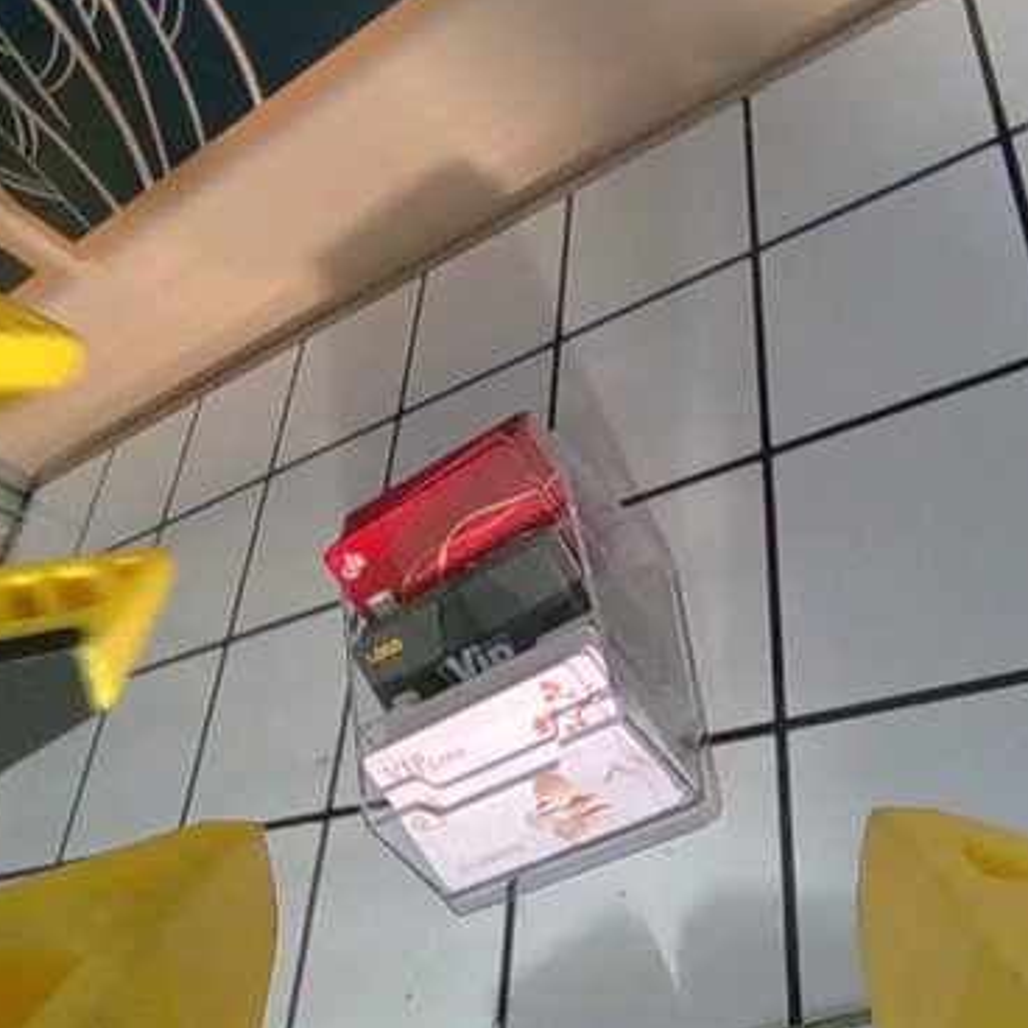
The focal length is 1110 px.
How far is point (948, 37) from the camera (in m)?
0.432
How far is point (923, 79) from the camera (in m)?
0.430
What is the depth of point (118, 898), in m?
0.076
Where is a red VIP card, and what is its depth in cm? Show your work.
Pixel: (495, 487)
Edge pixels: (418, 473), (467, 564)
Size in the image = sqrt((467 - 418)**2 + (564 - 473)**2) = 103 px
Actual size ~ 3.5 cm
Depth = focal length * actual size / size in the image = 1110 * 3.5 / 103 = 37.7 cm
